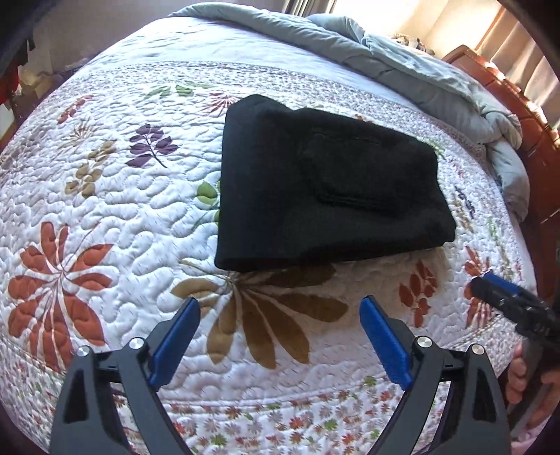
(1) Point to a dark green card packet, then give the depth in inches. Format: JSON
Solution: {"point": null, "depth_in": null}
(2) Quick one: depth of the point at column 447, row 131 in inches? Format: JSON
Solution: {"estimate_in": 20.6}
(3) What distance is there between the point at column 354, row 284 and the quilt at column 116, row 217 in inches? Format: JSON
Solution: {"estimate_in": 9.5}
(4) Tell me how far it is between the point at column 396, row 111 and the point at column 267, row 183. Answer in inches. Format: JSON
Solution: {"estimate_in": 21.7}
